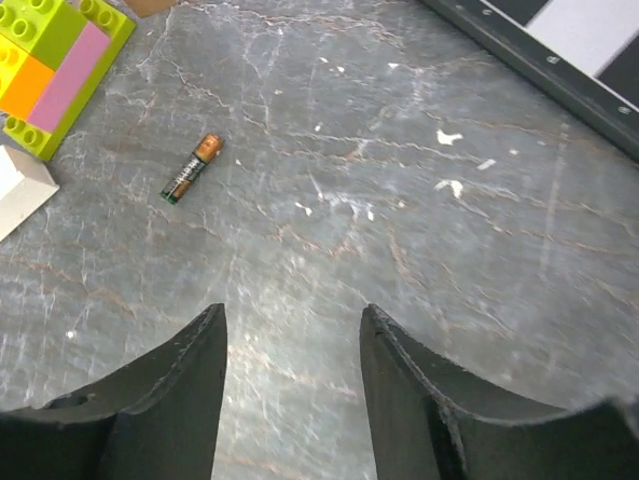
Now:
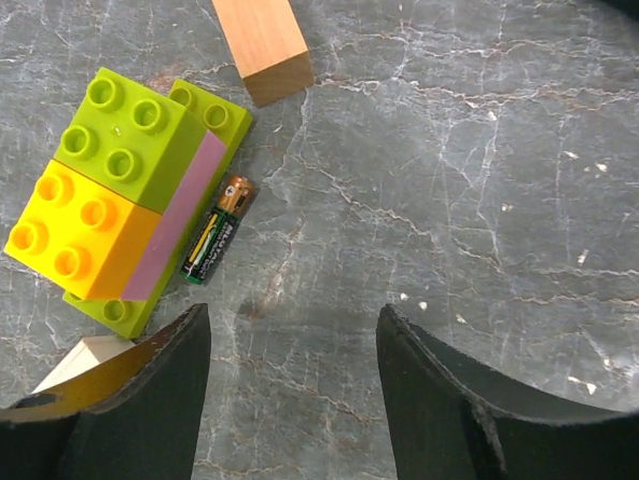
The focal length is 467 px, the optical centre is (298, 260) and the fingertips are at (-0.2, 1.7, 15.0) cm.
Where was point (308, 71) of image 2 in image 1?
out of view
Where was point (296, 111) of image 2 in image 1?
[163, 22]
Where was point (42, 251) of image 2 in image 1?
out of view
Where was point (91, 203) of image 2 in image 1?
[2, 49]
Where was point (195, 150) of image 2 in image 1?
[79, 32]
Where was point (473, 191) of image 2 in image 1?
[260, 80]
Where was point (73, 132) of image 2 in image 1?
out of view
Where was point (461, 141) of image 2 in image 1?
[258, 47]
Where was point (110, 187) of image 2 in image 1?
[16, 42]
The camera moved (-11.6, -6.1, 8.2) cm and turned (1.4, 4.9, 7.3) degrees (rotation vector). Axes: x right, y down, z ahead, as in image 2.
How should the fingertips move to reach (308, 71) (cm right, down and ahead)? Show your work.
Match in image 1: out of view, so can't triangulate
Depth by eye ≈ 16.8 cm
Right of the camera = (x - centre x) × depth / focal length = (308 - 298) × 16.8 / 467 = 0.4 cm
Down from the camera = (y - centre y) × depth / focal length = (71 - 260) × 16.8 / 467 = -6.8 cm
Offset = (right, down, depth) - fingertips = (0.4, -6.8, 16.8) - (-0.2, 1.7, 15.0) = (0.6, -8.5, 1.8) cm
Would closing now pinch that exact spot? no
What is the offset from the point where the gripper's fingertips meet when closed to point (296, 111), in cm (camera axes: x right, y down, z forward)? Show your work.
Match in image 1: (163, 22)
Lens distortion: small
With the camera's turn undone = (163, 22) rotated by (-1.4, -4.9, -7.3) degrees = (91, 51)
Parallax in x = 91 - 296 = -205 px
Pixels from centre = 91 - 298 = -207 px
Depth = (focal length × move right - pixels from centre × move ahead) / parallax = (467 × (-11.6) - (-207) × 8.2) / (-205) = (-5417.2 - (-1697.4)) / (-205) = -3719.8 / (-205) = 18.1 cm
Right of the camera = (x - centre x) × depth / focal length = (296 - 298) × 18.1 / 467 = -0.1 cm
Down from the camera = (y - centre y) × depth / focal length = (111 - 260) × 18.1 / 467 = -5.8 cm
Offset = (right, down, depth) - fingertips = (-0.1, -5.8, 18.1) - (-0.2, 1.7, 15.0) = (0.1, -7.5, 3.1) cm
Would closing now pinch that exact spot? no
